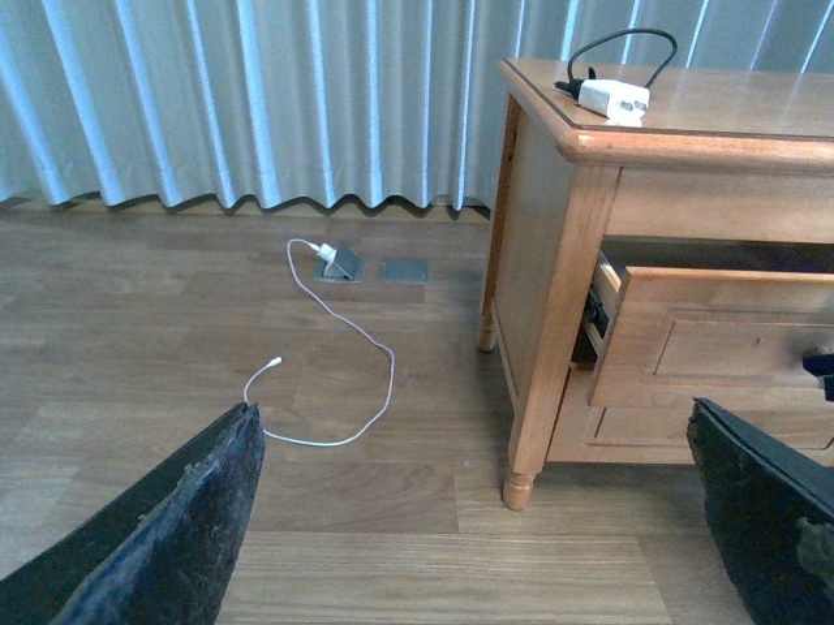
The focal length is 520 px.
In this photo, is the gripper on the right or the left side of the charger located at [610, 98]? Left
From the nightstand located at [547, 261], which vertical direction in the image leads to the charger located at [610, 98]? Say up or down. Up
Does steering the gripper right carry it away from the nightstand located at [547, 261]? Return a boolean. False
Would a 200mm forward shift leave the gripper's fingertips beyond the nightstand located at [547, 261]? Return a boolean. False
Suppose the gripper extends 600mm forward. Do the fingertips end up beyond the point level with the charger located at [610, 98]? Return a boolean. True
